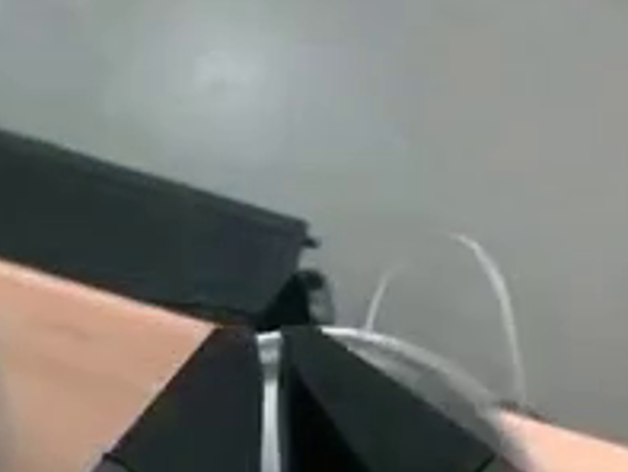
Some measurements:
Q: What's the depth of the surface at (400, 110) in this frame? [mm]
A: Approximately 1395 millimetres.
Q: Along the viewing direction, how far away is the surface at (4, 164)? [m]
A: Estimated at 1.103 metres.
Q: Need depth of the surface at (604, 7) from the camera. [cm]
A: About 151.0 centimetres.
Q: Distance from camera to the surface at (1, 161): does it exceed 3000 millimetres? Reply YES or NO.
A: NO.
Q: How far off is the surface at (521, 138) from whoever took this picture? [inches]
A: Roughly 55.7 inches.
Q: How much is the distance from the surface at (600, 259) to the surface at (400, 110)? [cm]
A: About 31.9 centimetres, straight-line.
